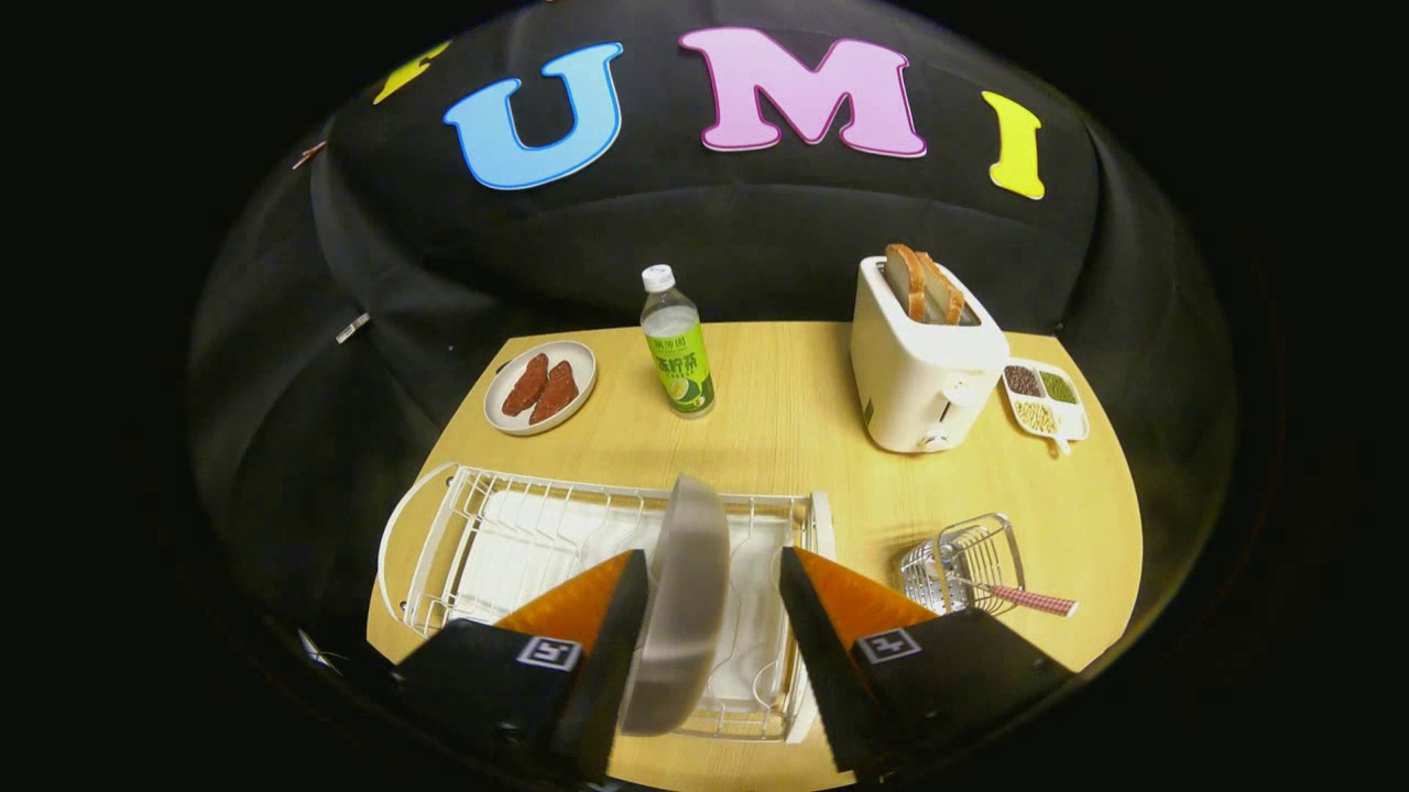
Operator: If the green-labelled bottle near (677, 349) were spun around to face directly toward the white toaster, which side of the picture would it be facing, right or left?
Options: left | right
Robot: right
Operator: Swinging the camera to the left, is the white toaster lost from view earlier or later than the middle of the current shot?
Options: earlier | later
Robot: earlier
